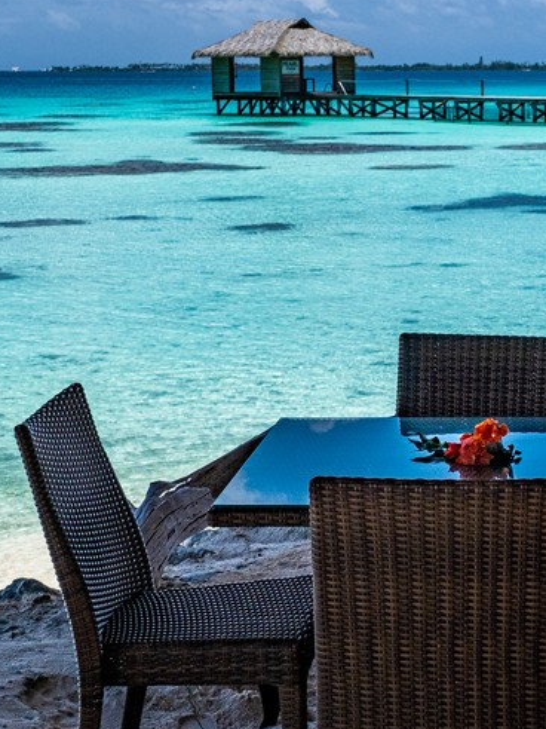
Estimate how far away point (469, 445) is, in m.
2.818
